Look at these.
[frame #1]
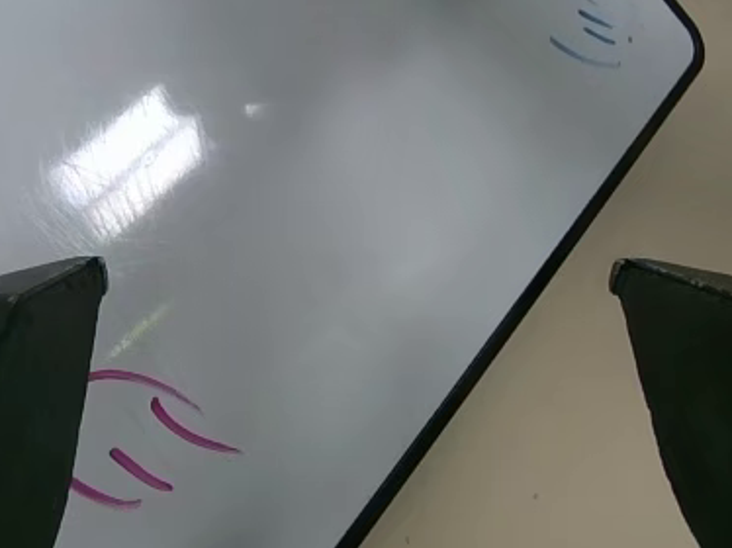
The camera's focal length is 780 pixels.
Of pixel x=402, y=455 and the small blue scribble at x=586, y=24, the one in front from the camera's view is pixel x=402, y=455.
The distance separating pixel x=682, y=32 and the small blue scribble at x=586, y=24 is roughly 4.6 cm.
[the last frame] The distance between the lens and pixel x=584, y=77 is 23.8 cm.
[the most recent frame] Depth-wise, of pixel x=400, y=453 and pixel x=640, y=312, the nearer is pixel x=640, y=312.
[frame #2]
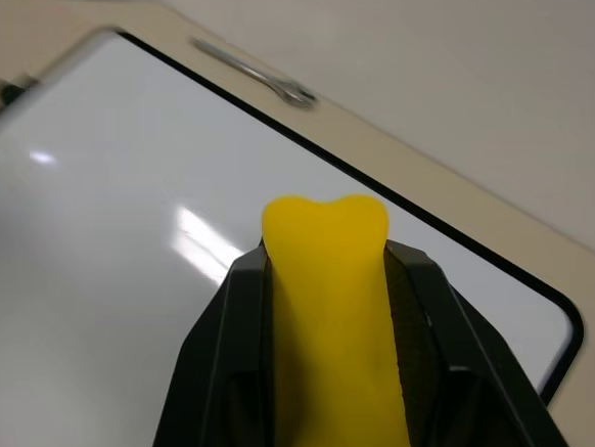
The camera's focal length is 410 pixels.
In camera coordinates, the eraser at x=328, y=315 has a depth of 8.9 cm.
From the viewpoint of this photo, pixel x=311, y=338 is 8.7 cm away.
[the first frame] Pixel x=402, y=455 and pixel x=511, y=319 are 4.8 cm apart.
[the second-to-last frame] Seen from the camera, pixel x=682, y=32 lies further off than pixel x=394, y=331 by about 8.1 cm.
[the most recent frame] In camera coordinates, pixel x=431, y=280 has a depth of 7.9 cm.
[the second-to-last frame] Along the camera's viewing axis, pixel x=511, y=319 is 20.4 cm out.
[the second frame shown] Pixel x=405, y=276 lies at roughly 8.2 cm from the camera.
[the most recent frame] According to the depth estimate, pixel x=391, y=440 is 7.9 cm from the camera.
